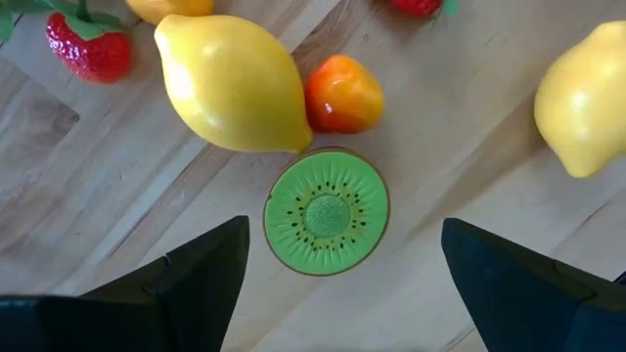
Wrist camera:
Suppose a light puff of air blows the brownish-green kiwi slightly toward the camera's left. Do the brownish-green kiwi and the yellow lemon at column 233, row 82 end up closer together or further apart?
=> Closer together
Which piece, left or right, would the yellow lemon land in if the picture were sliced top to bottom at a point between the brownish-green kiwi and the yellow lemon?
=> Left
